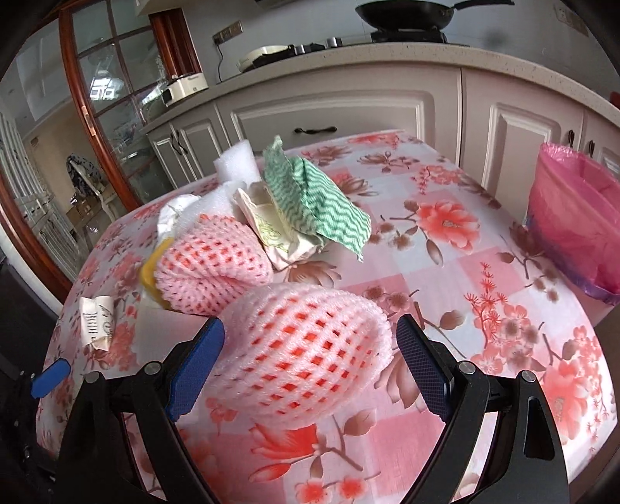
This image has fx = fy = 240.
Depth of the spot at column 302, row 83 from the viewer? Answer in cm. approximately 47.8 cm
How much extra distance from the camera does the spot at column 249, row 330 have compared with the spot at column 442, row 361? Answer in cm. approximately 3.1 cm
Give me the depth of the spot at column 132, row 131. Answer in cm. approximately 108.1 cm
Give me the depth of the spot at column 426, row 340. Answer in cm. approximately 8.9 cm
